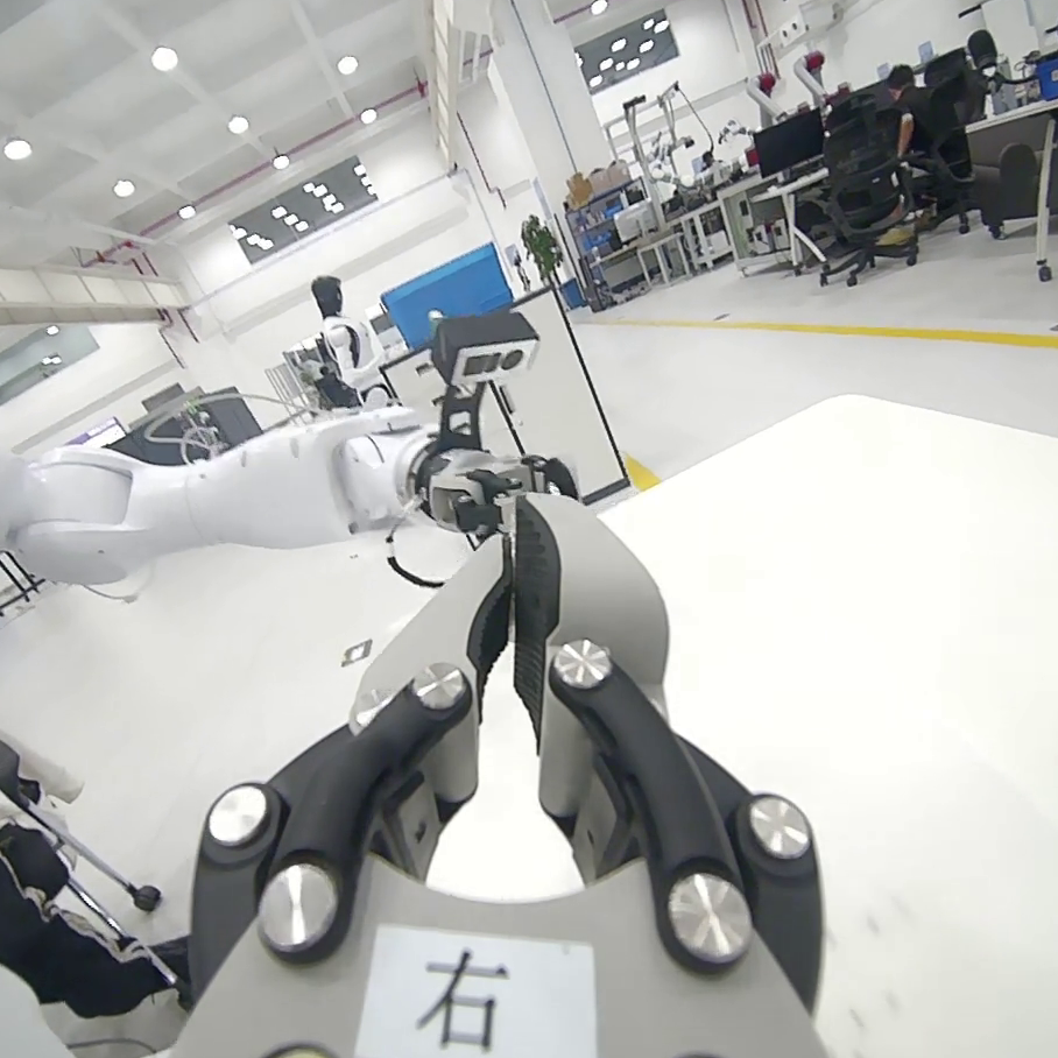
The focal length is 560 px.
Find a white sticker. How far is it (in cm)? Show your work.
Position in the image: (508, 981)
Endpoints: (365, 994), (595, 1016)
Apparent size = sqrt((595 - 365)**2 + (1016 - 994)**2) = 231 px
True size ~ 2.5 cm
Distance from the camera = focal length * true size / apparent size = 560 * 2.5 / 231 = 6.1 cm
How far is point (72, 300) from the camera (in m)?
5.591
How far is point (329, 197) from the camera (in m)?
6.069
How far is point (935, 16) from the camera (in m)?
4.228
